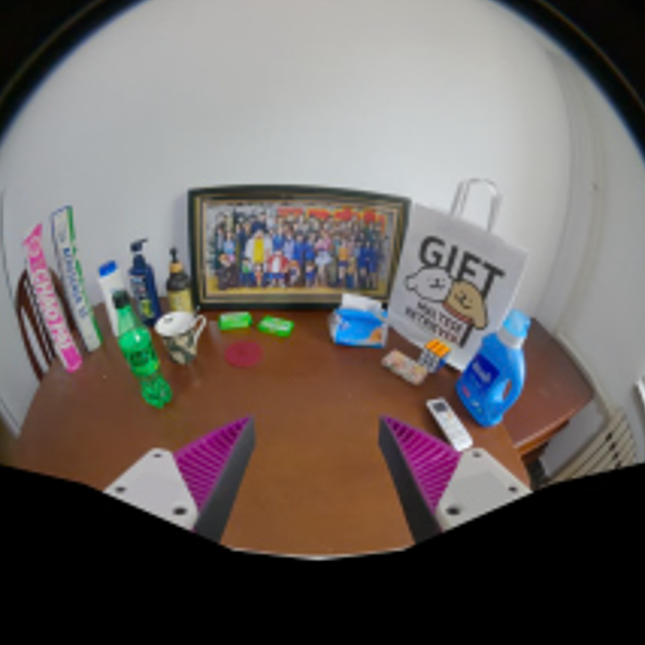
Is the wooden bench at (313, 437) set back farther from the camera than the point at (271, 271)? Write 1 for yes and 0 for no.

0

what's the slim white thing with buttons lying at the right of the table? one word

Remote

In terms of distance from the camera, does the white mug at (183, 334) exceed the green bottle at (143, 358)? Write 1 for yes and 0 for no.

1

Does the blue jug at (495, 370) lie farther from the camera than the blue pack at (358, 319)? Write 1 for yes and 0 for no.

0

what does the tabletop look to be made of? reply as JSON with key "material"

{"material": "wood"}

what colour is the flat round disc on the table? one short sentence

The disc is red.

